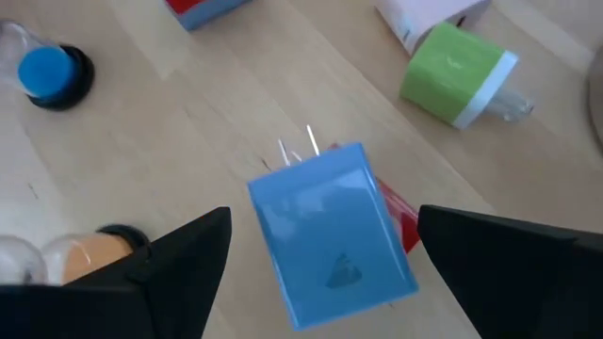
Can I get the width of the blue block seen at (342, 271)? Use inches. About 1.7 inches
